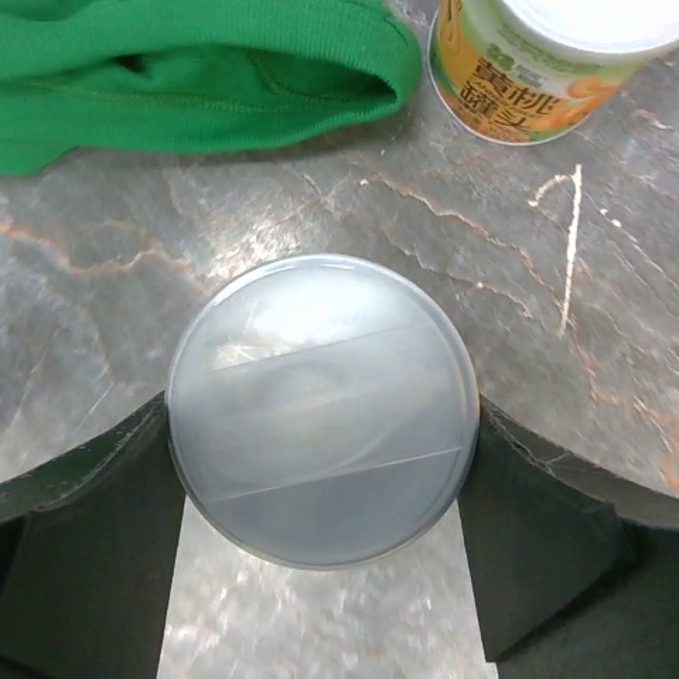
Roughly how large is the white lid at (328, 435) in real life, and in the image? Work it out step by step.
True size ≈ 6.7 cm
Opposite edges: (290, 260), (357, 562)
Size in the image = √((357 - 290)² + (562 - 260)²) = 309 px
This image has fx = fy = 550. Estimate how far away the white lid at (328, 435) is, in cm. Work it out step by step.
Depth = focal length · true size / size in the image = 550 · 6.7 / 309 = 11.9 cm
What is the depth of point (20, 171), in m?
0.22
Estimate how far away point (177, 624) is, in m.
0.24
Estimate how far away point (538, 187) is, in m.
0.22
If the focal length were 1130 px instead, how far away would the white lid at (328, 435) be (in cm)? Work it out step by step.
Depth = focal length · true size / size in the image = 1130 · 6.7 / 309 = 24.5 cm
